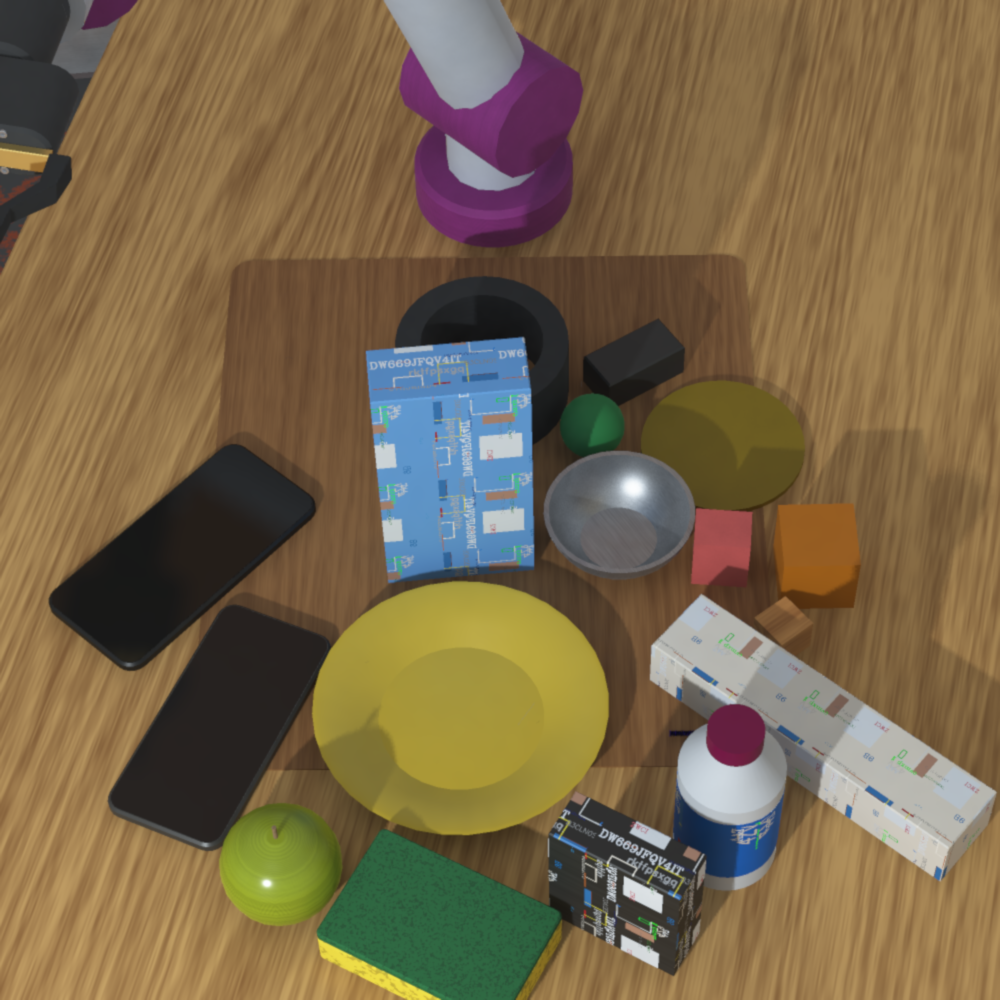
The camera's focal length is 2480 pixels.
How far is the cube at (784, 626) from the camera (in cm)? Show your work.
Physical size ≈ 3.3 cm
Opposite edges: (766, 609), (806, 647)
Apparent size = sqrt((806 - 766)^2 + (647 - 609)^2) = 55 px
Depth = focal length * physical size / apparent size = 2480 * 3.3 / 55 = 148.8 cm
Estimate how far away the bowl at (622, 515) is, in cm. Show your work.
Physical size ≈ 8.9 cm
Opposite edges: (544, 515), (694, 515)
Apparent size = 694 - 544 = 150 px
Depth = focal length * physical size / apparent size = 2480 * 8.9 / 150 = 147.1 cm
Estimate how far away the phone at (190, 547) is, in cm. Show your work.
Physical size ≈ 16.0 cm
Opposite edges: (86, 639), (277, 471)
Apparent size = sqrt((277 - 86)^2 + (639 - 471)^2) = 254 px
Depth = focal length * physical size / apparent size = 2480 * 16.0 / 254 = 156.2 cm
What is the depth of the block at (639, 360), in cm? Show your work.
Physical size ≈ 6.3 cm
Opposite edges: (589, 387), (678, 340)
Apparent size = sqrt((678 - 589)^2 + (387 - 340)^2) = 101 px
Depth = focal length * physical size / apparent size = 2480 * 6.3 / 101 = 154.7 cm
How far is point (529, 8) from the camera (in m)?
1.78
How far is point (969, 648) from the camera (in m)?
1.45
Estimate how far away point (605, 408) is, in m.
1.51
